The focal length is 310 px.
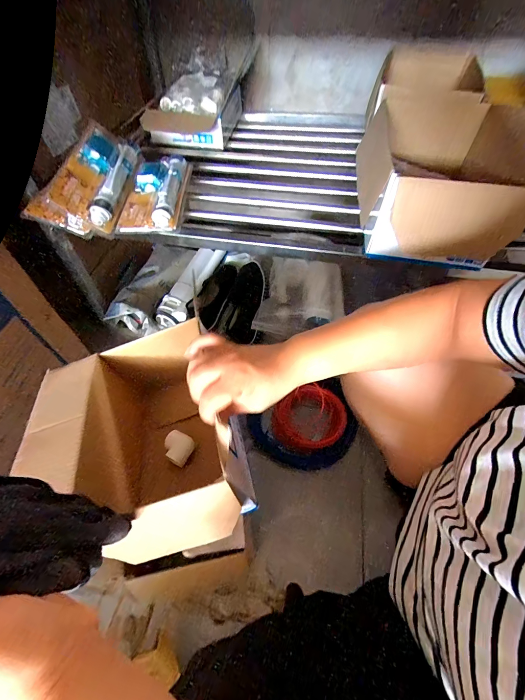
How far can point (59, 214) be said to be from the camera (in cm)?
55.5

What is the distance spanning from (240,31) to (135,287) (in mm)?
740

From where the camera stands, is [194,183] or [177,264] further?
[177,264]

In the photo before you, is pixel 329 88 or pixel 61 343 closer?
pixel 61 343

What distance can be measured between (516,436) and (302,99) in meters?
1.133

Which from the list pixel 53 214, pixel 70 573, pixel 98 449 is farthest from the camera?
pixel 53 214

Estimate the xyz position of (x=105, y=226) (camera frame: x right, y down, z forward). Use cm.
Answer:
(-30.4, -23.9, 59.1)

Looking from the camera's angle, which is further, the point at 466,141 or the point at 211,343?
the point at 466,141

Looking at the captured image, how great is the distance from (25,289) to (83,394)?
0.304 meters

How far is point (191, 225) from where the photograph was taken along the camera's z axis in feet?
2.163

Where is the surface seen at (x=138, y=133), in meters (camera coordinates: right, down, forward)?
(-0.319, -0.555, 0.784)

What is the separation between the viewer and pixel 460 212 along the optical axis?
0.453 m

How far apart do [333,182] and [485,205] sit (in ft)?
1.320

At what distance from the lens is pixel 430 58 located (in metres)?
0.767

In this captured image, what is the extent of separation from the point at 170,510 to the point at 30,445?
0.254m

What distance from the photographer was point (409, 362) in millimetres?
351

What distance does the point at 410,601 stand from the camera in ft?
0.917

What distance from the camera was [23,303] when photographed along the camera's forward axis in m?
0.629

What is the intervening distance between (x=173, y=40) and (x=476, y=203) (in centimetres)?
90.8

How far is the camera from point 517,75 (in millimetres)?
954

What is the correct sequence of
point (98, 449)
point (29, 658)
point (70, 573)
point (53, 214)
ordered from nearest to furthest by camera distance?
1. point (29, 658)
2. point (70, 573)
3. point (98, 449)
4. point (53, 214)

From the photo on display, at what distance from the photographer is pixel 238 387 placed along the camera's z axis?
0.297 meters

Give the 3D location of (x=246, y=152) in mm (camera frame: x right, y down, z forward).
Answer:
(-45, -554, 856)
